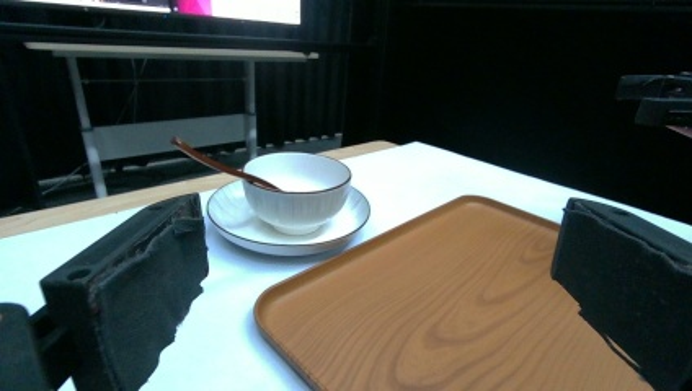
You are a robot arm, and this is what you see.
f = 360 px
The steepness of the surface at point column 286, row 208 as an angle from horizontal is 76 degrees.
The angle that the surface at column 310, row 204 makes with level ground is 79 degrees.
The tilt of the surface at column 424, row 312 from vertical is 90 degrees.
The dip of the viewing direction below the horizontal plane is 23 degrees.
